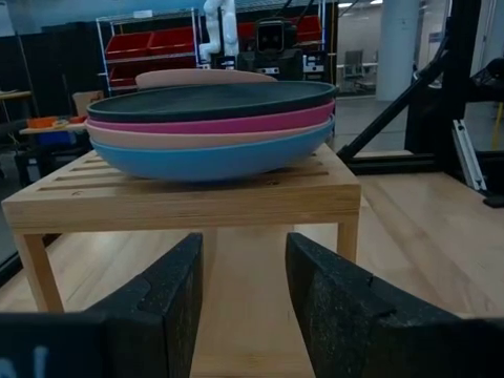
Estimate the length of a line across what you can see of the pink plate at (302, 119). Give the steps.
True span ≈ 14.5 cm
Edges: (111, 130), (331, 113)
Apparent span = sqrt((331 - 111)^2 + (130 - 113)^2) = 221 px
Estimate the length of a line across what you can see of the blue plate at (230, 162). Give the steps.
True span ≈ 14.1 cm
Edges: (110, 164), (317, 147)
Apparent span = sqrt((317 - 110)^2 + (164 - 147)^2) = 208 px
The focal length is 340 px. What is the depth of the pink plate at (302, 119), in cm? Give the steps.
Distance = focal length * true span / apparent span = 340 * 14.5 / 221 = 22.3 cm
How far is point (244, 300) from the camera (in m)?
0.370
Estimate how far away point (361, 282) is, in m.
0.072
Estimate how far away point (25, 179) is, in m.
2.675
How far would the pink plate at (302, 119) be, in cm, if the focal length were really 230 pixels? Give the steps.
Distance = focal length * true span / apparent span = 230 * 14.5 / 221 = 15.1 cm
